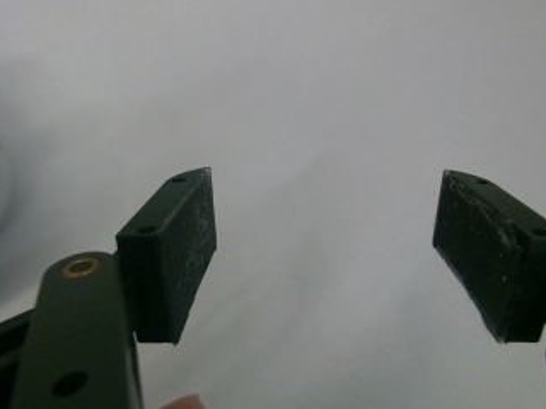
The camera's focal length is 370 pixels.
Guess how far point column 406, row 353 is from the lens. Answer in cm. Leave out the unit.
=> 15.5
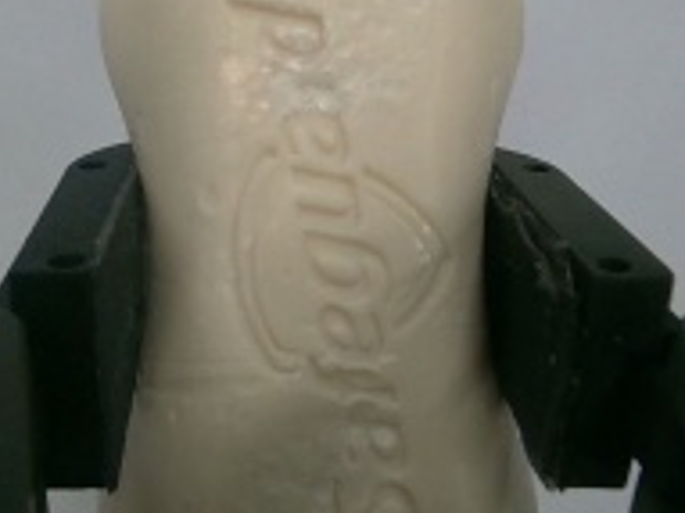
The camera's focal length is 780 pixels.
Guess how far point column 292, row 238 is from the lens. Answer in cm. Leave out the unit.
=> 7.4
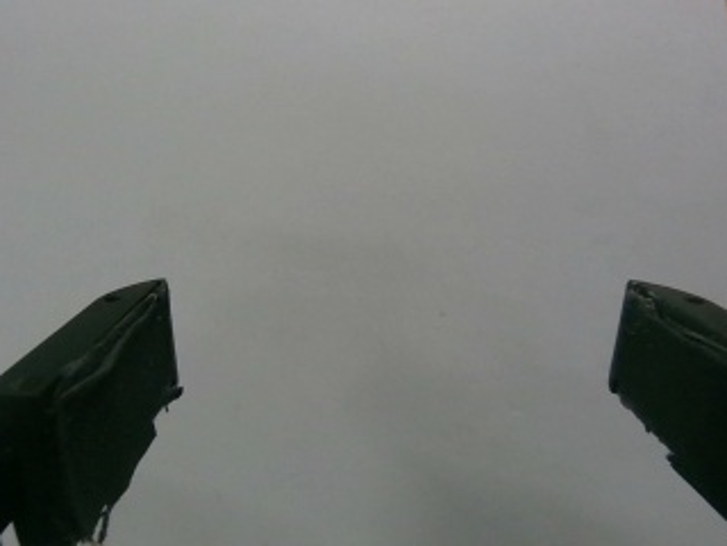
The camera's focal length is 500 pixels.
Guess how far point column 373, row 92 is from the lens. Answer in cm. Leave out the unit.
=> 25.1
